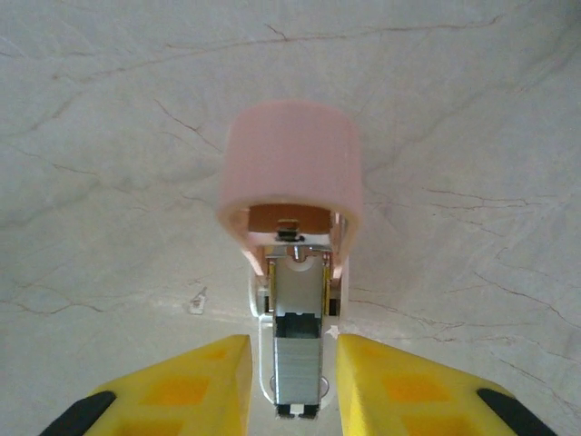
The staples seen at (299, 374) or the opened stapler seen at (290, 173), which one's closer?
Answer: the opened stapler
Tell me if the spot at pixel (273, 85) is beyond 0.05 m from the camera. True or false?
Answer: true
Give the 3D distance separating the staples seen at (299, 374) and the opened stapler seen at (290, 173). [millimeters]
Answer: around 81 mm
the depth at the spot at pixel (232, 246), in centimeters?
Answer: around 12.2 cm
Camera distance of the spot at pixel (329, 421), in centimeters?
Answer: around 13.2 cm
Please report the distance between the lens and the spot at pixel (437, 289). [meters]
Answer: around 0.119 m
